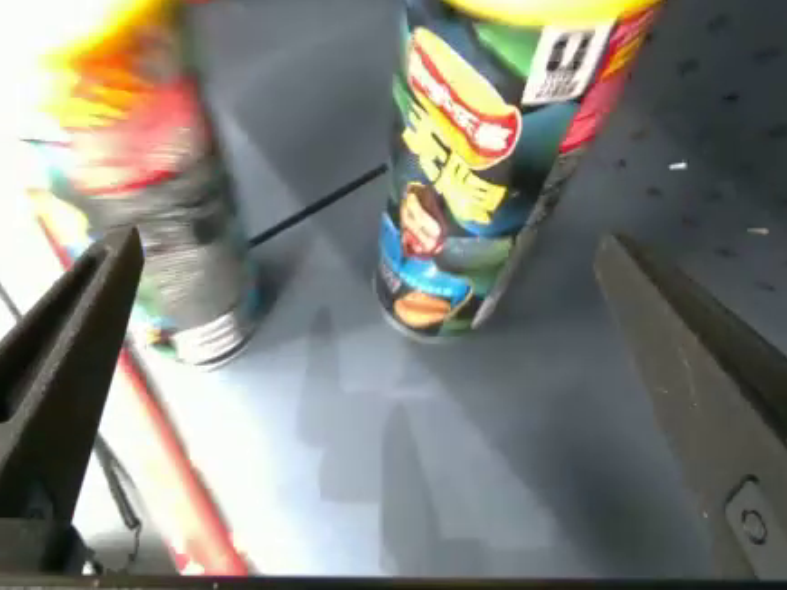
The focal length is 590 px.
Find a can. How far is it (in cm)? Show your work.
Position in the image: (140, 174)
Opposite edges: (49, 183), (215, 146)
Span in pixels = √((215 - 49)² + (183 - 146)²) = 170 px
Real span ≈ 5.0 cm
Depth = focal length × real span / span in pixels = 590 × 5.0 / 170 = 17.4 cm
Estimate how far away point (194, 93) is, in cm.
16.8
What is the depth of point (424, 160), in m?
0.20
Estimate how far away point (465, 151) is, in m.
0.18
